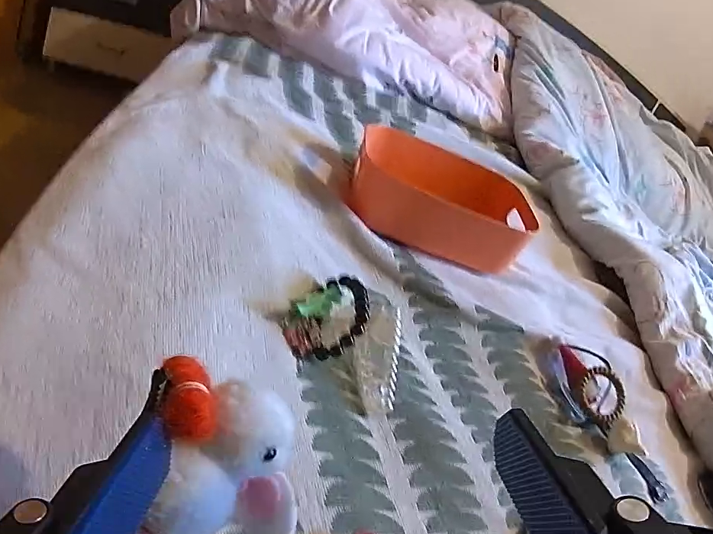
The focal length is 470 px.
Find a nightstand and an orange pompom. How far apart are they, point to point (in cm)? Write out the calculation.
Nightstand: at (111, 1), depth: about 109.7 cm
Orange pompom: at (188, 410), depth: about 11.3 cm
Offset across the image: about 105.9 cm
Depth offset = 109.7 - 11.3 = 98.4 cm
Total distance = sqrt(offset across the image^2 + depth offset^2) = sqrt(105.9^2 + 98.4^2) = 144.6 cm
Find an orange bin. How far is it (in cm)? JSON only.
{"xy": [417, 193], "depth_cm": 41.8}
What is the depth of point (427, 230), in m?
0.45
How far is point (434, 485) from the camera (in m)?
0.27
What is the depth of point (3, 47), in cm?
105.3
